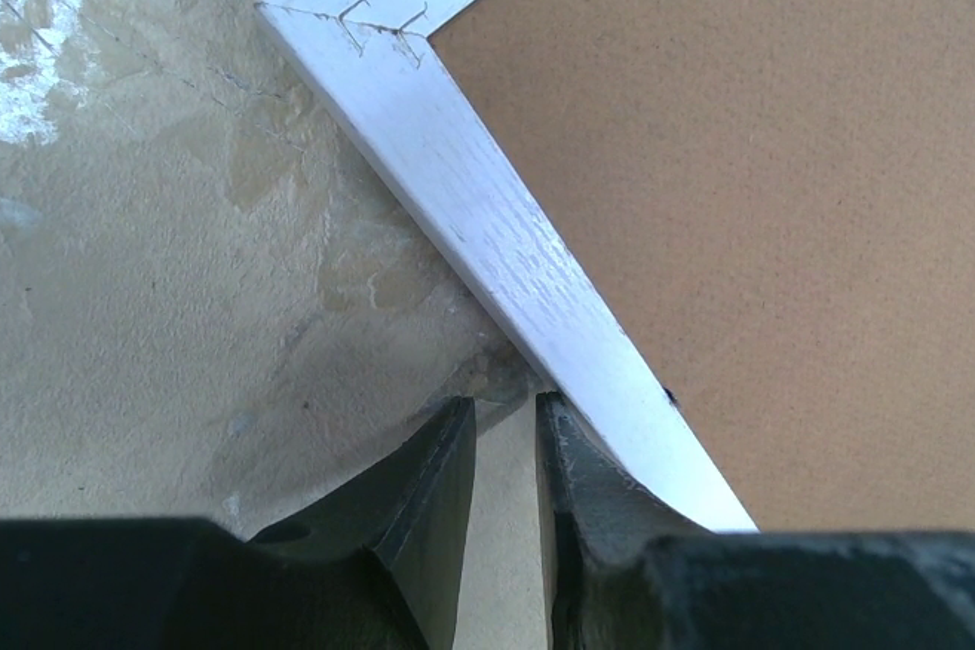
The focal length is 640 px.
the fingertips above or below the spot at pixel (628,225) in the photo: below
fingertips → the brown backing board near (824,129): 103 millimeters
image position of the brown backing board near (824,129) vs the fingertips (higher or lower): higher
